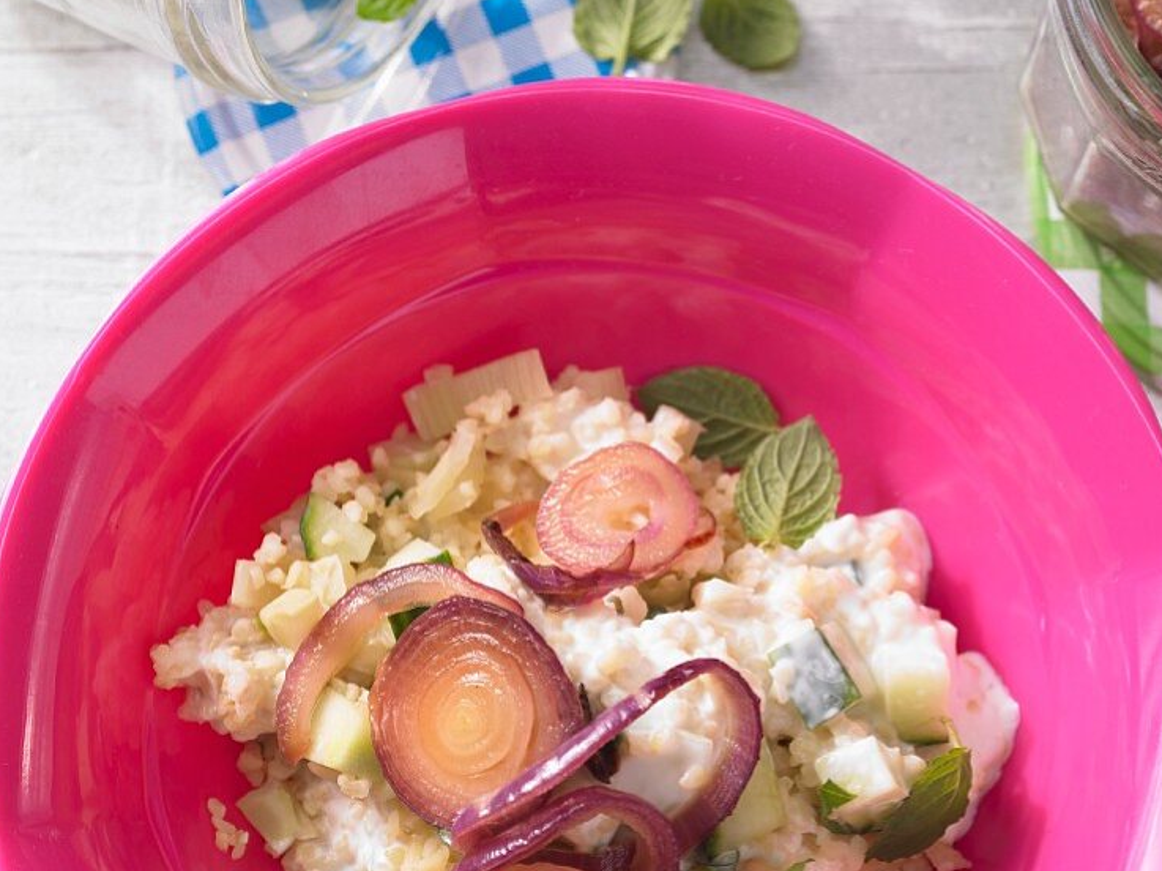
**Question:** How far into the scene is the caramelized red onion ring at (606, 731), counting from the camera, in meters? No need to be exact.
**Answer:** 0.32 meters or so.

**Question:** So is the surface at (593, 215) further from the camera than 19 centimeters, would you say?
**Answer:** Yep

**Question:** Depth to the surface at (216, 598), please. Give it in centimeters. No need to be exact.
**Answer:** About 36 centimeters from the camera.

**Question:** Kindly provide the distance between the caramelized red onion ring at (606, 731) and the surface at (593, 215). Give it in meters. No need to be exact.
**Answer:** Somewhere around 0.08 meters.

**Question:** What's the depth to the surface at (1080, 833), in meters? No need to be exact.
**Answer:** 0.35 meters, roughly.

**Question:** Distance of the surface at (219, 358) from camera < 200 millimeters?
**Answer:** Nope

